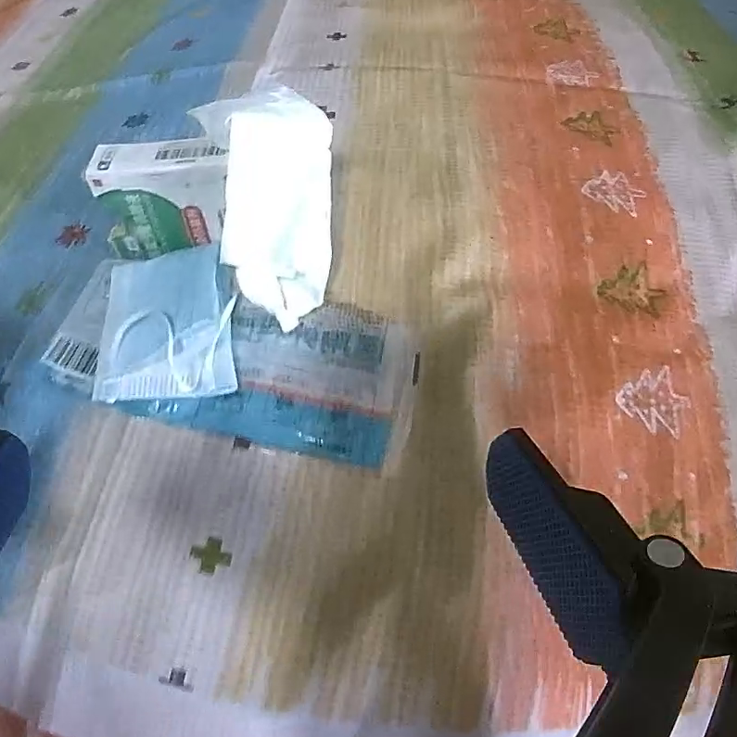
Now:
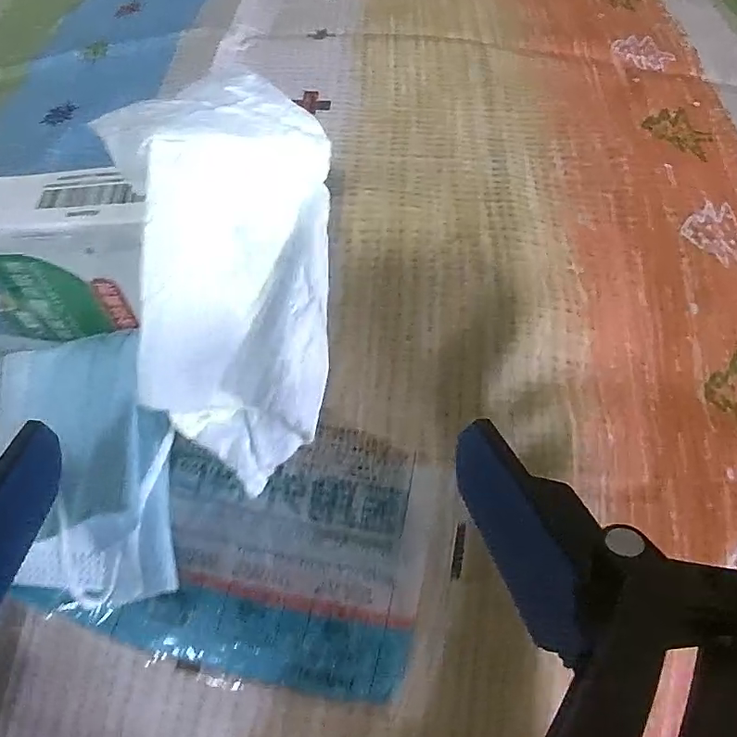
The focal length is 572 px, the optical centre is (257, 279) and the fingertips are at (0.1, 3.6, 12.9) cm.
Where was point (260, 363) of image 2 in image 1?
[297, 249]
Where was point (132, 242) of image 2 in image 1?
[217, 177]
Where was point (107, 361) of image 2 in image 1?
[191, 261]
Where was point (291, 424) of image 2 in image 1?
[309, 288]
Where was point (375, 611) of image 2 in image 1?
[364, 405]
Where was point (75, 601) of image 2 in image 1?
[166, 405]
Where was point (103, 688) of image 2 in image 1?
[181, 466]
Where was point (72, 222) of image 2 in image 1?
[179, 166]
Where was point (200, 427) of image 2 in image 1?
[256, 285]
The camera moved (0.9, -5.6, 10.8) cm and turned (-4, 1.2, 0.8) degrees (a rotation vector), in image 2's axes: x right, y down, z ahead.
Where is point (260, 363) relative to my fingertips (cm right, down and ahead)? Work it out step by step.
Same point in image 1: (297, 249)
Lens distortion: small
Without the rotation = (297, 249) rotated by (4, -1.2, -0.8) degrees = (284, 208)
Disparity in y = 208 − 363 = -155 px
Pixels from centre = 208 − 279 = -71 px
Depth = (focal length × move down − pixels from centre × move ahead) / disparity = (572 × (-5.6) − (-71) × 10.8) / (-155) = (-3203.2 − (-766.8)) / (-155) = -2436.4 / (-155) = 15.7 cm
Right of the camera = (x − centre x) × depth / focal length = (260 − 257) × 15.7 / 572 = 0.1 cm
Down from the camera = (y − centre y) × depth / focal length = (363 − 279) × 15.7 / 572 = 2.3 cm
From the fingertips = (right, down, depth) − fingertips = (0.1, 2.3, 15.7) − (0.1, 3.6, 12.9) = (0.0, -1.3, 2.8) cm
Is that point where the fingertips would close? no
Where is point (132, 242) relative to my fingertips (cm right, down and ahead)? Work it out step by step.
Same point in image 1: (217, 177)
Lens distortion: small
Without the rotation = (217, 177) rotated by (4, -1.2, -0.8) degrees = (203, 136)
Disparity in y = 136 − 242 = -106 px
Pixels from centre = 136 − 279 = -143 px
Depth = (focal length × move down − pixels from centre × move ahead) / disparity = (572 × (-5.6) − (-143) × 10.8) / (-106) = (-3203.2 − (-1544.4)) / (-106) = -1658.8 / (-106) = 15.6 cm
Right of the camera = (x − centre x) × depth / focal length = (132 − 257) × 15.6 / 572 = -3.4 cm
Down from the camera = (y − centre y) × depth / focal length = (242 − 279) × 15.6 / 572 = -1.0 cm
From the fingertips = (right, down, depth) − fingertips = (-3.4, -1.0, 15.6) − (0.1, 3.6, 12.9) = (-3.5, -4.6, 2.7) cm
Is that point where the fingertips would close? no
